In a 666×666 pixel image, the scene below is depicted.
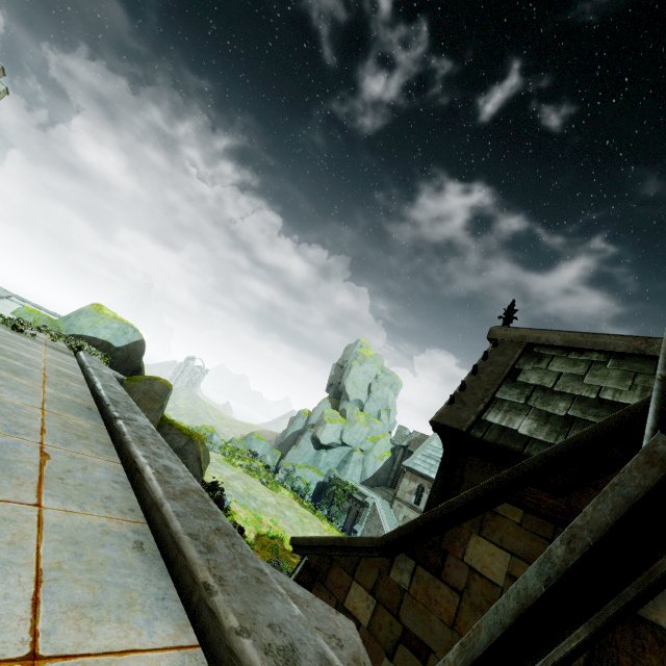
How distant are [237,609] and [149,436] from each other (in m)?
3.30

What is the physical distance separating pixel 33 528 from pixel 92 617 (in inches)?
32.6

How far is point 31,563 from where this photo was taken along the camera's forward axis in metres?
1.85

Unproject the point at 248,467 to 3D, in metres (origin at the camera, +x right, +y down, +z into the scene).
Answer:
(-7.57, 12.03, 29.72)

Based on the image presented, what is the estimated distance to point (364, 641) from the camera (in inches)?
208

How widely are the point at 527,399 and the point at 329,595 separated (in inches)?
205

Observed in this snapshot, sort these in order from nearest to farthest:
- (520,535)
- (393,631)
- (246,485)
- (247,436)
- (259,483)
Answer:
(520,535) → (393,631) → (246,485) → (259,483) → (247,436)

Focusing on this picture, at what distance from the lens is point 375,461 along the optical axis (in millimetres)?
36625

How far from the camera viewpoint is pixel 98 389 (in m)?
6.05

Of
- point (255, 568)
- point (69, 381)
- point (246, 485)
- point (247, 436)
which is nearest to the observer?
point (255, 568)

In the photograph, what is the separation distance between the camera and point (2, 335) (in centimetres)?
794

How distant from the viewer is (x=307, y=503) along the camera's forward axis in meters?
29.1

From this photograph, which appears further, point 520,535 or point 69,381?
point 69,381

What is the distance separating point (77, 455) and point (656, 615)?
4455mm

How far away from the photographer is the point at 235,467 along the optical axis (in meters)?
28.0

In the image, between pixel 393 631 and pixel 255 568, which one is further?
pixel 393 631

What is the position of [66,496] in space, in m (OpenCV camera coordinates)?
(-2.12, 1.30, 2.64)

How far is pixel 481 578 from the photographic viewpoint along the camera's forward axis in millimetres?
4754

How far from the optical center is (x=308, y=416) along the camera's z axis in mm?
44375

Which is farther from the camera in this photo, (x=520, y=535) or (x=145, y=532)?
(x=520, y=535)

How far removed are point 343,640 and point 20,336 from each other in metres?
11.1

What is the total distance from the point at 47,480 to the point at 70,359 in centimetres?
825

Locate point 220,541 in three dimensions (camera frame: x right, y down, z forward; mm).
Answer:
(-881, 1628, 2598)
